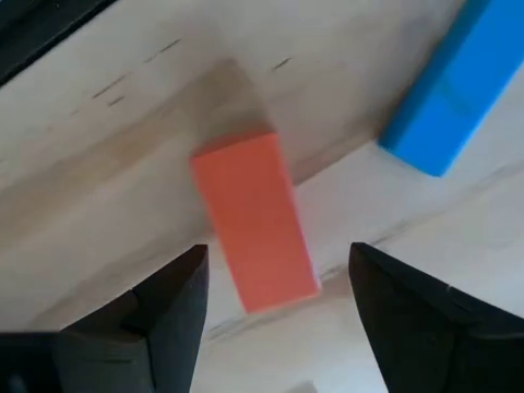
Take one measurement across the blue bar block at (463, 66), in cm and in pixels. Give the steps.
True size: about 2.8 cm
Opposite edges: (436, 47), (501, 93)
Size in pixels = sqrt((501 - 436)^2 + (93 - 47)^2) = 80 px
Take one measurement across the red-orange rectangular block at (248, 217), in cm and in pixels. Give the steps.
True size: about 2.8 cm
Opposite edges: (213, 227), (294, 204)
Size in pixels = sqrt((294 - 213)^2 + (227 - 204)^2) = 84 px
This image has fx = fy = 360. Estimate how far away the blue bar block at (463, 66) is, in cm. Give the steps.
Distance = focal length * true size / size in pixels = 360 * 2.8 / 80 = 12.6 cm
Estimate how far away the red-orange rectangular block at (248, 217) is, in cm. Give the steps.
Distance = focal length * true size / size in pixels = 360 * 2.8 / 84 = 12.0 cm
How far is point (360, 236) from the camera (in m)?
0.153
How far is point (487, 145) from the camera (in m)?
0.143
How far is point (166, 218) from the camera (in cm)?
14.9
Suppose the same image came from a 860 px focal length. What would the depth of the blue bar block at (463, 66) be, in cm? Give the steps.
Distance = focal length * true size / size in pixels = 860 * 2.8 / 80 = 30.1 cm
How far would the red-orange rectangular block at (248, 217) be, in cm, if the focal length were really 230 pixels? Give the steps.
Distance = focal length * true size / size in pixels = 230 * 2.8 / 84 = 7.7 cm
